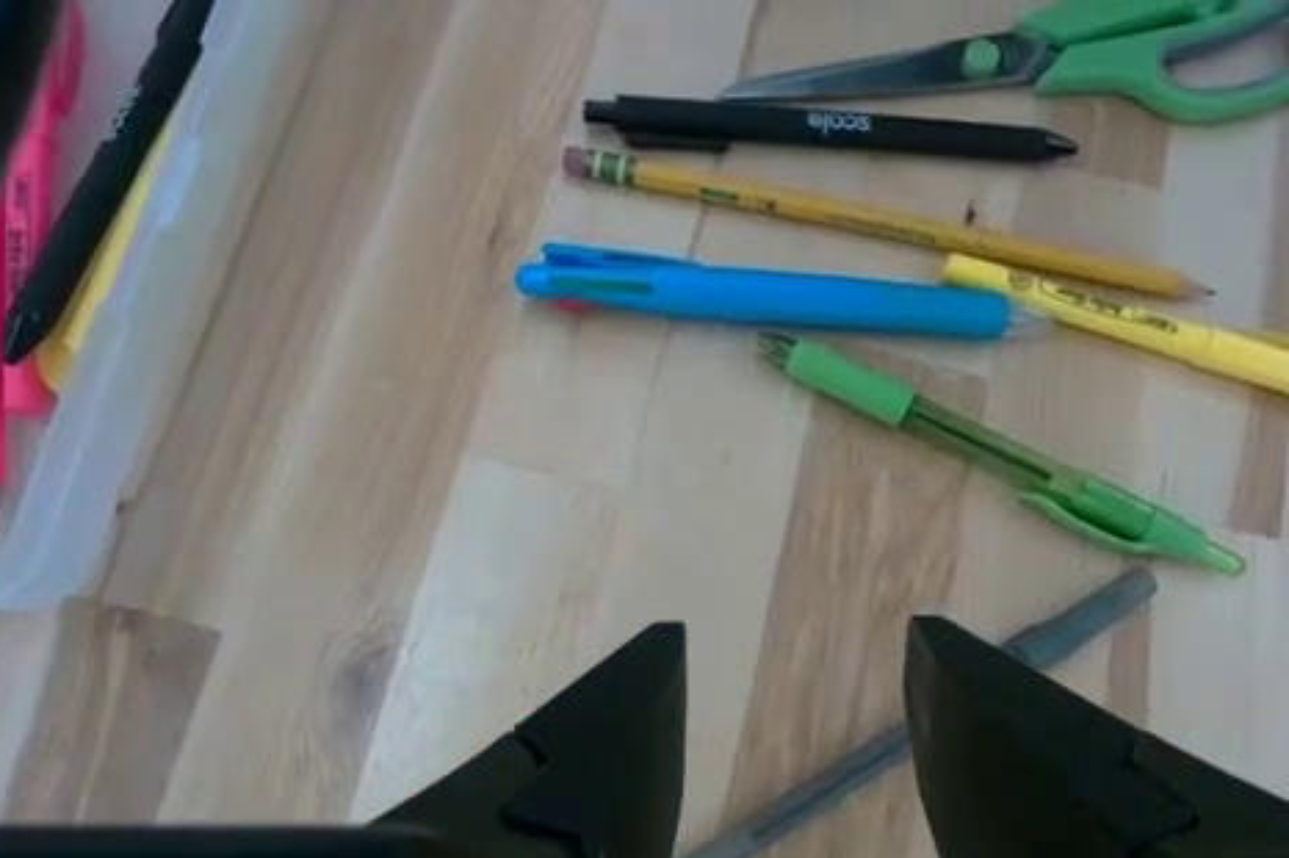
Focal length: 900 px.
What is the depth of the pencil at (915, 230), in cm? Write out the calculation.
True size ~ 19.2 cm
Endpoints: (563, 158), (1210, 291)
Size in the image = sqrt((1210 - 563)**2 + (291 - 158)**2) = 661 px
Depth = focal length * true size / size in the image = 900 * 19.2 / 661 = 26.1 cm
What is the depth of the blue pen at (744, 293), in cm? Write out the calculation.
True size ~ 13.6 cm
Endpoints: (518, 271), (1016, 321)
Size in the image = sqrt((1016 - 518)**2 + (321 - 271)**2) = 501 px
Depth = focal length * true size / size in the image = 900 * 13.6 / 501 = 24.4 cm
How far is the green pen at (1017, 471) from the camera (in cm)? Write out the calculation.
True size ~ 14.1 cm
Endpoints: (761, 347), (1231, 575)
Size in the image = sqrt((1231 - 761)**2 + (575 - 347)**2) = 522 px
Depth = focal length * true size / size in the image = 900 * 14.1 / 522 = 24.3 cm
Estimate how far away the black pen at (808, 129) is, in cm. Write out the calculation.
True size ~ 14.5 cm
Endpoints: (584, 120), (1073, 141)
Size in the image = sqrt((1073 - 584)**2 + (141 - 120)**2) = 489 px
Depth = focal length * true size / size in the image = 900 * 14.5 / 489 = 26.7 cm
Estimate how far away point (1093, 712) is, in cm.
7.8
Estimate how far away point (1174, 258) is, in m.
0.264
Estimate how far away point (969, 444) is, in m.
0.243
